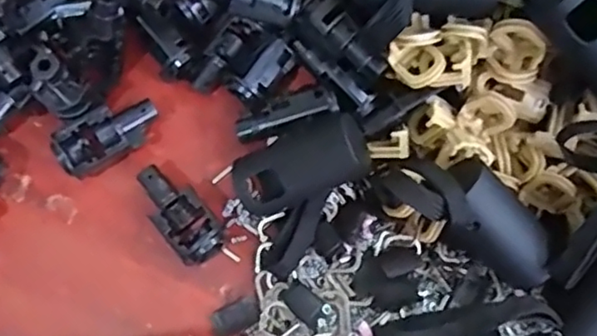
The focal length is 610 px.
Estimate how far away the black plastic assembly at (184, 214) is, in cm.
30.2
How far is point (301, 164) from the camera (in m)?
0.281
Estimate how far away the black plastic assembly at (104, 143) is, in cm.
31.4
